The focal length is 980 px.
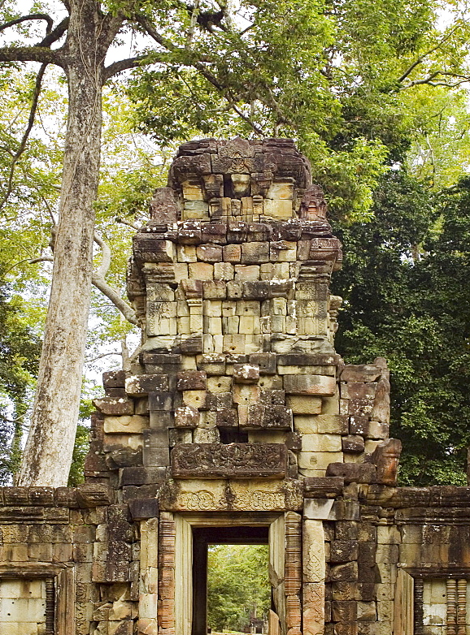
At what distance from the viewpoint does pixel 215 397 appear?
10.4 m

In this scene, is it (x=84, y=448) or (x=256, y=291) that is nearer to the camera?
(x=256, y=291)

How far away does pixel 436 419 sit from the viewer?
59.5 feet

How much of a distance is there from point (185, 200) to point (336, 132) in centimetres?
817

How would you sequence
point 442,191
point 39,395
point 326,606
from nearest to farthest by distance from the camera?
point 326,606 → point 39,395 → point 442,191

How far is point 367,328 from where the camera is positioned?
18815 millimetres

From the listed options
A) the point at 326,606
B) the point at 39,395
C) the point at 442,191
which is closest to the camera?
the point at 326,606

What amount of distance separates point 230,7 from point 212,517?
39.6ft

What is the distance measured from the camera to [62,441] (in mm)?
16112

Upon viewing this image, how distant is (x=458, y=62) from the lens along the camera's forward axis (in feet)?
78.1

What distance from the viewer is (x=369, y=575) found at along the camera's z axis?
10.4 m

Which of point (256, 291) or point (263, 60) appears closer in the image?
point (256, 291)

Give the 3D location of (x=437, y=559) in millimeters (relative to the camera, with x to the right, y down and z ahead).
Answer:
(2233, 2663, 10787)

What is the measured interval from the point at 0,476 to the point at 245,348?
11.7 m

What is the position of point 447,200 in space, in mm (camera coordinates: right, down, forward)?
(4319, -2370, 19939)

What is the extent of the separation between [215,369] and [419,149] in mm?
19518

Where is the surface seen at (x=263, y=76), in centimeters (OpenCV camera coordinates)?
(53, -441, 1798)

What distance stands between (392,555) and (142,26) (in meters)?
11.5

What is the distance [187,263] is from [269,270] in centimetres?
94

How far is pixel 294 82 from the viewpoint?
17.8 metres

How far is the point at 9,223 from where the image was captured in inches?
957

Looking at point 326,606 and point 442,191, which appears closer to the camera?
point 326,606

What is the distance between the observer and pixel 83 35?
18414 millimetres
